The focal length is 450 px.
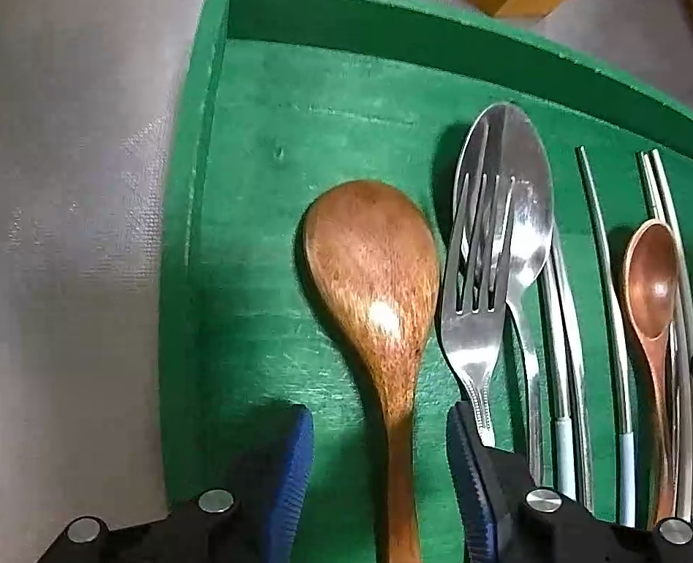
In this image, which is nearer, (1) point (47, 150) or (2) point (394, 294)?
(2) point (394, 294)

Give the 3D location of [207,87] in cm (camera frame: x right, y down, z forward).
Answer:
(-3.8, -5.2, 11.0)

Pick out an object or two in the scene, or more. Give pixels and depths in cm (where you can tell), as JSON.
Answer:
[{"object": "green tray", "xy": [208, 126]}, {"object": "metal fork", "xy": [475, 301], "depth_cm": 14.5}, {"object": "metal spoon", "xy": [527, 202], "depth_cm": 14.8}, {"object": "large wooden spoon", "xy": [373, 301], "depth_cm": 11.0}, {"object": "metal table", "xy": [18, 199], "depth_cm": 12.9}]

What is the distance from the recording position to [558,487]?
0.490 feet

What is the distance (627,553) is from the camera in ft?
0.18

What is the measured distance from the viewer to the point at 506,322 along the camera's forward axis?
0.508ft

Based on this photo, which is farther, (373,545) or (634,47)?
(634,47)

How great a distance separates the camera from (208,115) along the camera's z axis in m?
0.12

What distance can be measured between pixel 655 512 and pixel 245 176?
221mm

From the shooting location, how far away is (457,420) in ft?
0.34

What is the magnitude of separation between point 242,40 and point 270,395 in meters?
0.12

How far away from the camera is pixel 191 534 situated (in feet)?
0.21

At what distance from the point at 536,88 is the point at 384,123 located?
0.241 ft

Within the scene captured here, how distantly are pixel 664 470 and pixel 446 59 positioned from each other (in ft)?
0.66

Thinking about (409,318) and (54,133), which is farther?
(54,133)

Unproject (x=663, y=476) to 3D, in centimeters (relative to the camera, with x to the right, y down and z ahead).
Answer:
(14.2, 8.7, 15.2)

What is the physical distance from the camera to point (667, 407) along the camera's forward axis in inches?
6.70

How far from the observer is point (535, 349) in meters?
0.16
